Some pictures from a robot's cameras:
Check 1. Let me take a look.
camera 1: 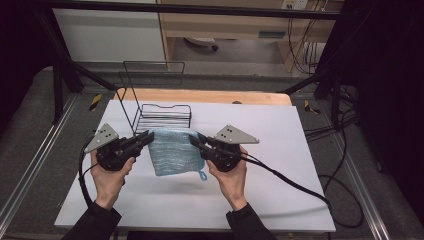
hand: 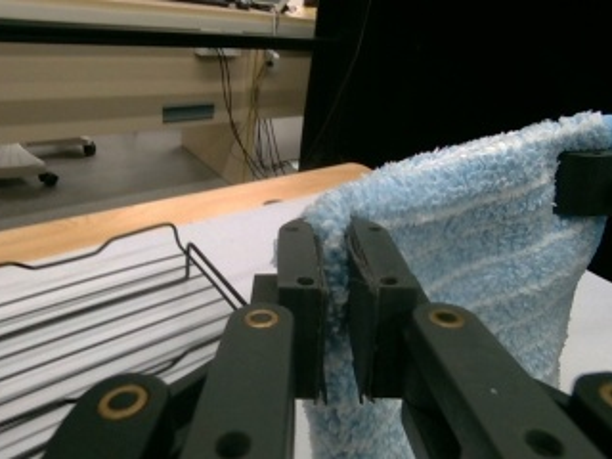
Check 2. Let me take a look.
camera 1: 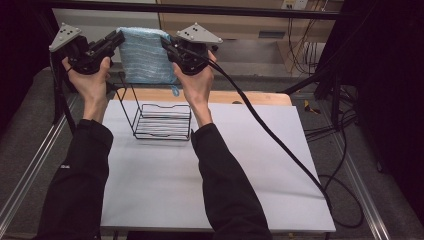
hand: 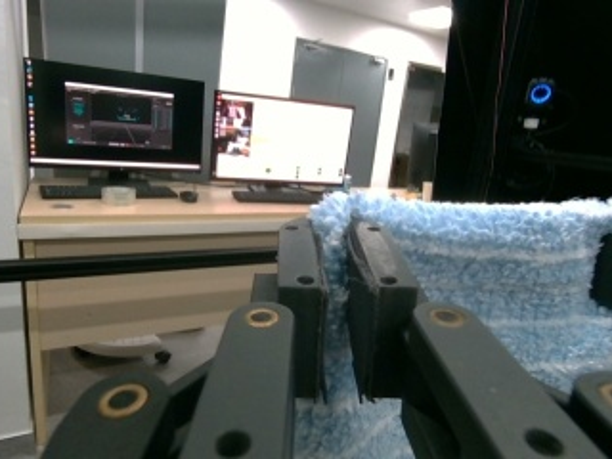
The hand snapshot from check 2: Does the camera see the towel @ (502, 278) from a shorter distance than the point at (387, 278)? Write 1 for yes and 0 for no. 0
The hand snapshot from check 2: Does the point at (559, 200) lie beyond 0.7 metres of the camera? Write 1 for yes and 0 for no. 1
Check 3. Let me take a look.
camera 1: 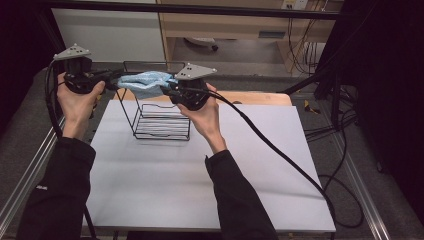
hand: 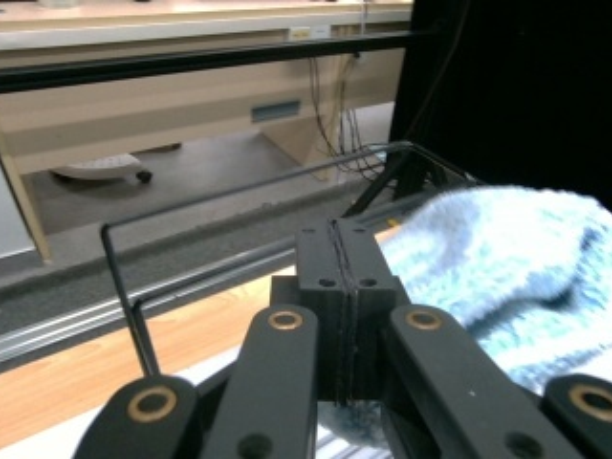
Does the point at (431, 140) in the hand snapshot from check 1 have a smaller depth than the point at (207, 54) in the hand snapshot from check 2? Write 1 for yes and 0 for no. 1
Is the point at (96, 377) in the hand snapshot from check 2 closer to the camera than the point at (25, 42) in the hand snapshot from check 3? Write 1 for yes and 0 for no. 0
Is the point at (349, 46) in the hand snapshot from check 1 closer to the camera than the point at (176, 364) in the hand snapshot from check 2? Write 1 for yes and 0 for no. 1
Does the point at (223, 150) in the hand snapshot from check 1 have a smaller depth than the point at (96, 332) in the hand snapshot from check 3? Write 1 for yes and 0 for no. 0
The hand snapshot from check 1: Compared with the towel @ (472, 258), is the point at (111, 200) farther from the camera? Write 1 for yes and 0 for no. 1
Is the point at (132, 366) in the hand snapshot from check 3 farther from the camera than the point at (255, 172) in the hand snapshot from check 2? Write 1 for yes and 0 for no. 0
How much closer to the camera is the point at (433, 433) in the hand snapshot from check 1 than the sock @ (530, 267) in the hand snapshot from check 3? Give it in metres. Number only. 0.07
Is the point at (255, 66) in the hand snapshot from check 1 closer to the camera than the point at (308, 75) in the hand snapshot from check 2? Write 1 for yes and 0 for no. 1
